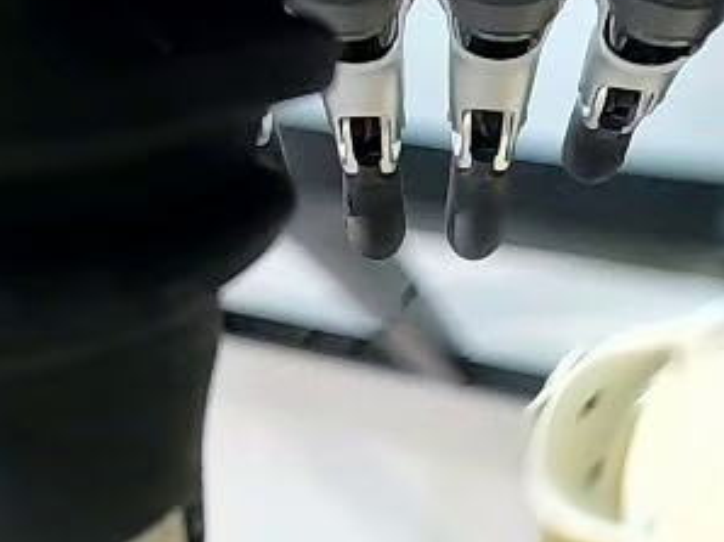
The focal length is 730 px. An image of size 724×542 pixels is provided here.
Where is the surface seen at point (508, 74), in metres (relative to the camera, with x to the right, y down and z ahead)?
(0.026, -0.034, 0.126)

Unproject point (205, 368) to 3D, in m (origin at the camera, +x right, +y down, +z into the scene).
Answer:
(-0.013, 0.008, 0.064)

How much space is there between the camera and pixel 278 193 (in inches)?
2.37

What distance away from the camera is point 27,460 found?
5.4 cm

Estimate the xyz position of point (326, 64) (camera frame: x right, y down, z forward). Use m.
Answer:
(-0.003, -0.017, 0.059)

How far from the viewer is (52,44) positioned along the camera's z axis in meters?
0.04

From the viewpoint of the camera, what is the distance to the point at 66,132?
0.05 metres

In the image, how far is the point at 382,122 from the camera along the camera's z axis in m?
0.14

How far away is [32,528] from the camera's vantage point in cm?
5.6

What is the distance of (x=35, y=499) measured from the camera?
2.17 inches

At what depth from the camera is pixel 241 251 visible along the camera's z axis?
0.06 meters

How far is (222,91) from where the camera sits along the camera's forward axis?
0.168ft

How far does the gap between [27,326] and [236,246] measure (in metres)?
0.01
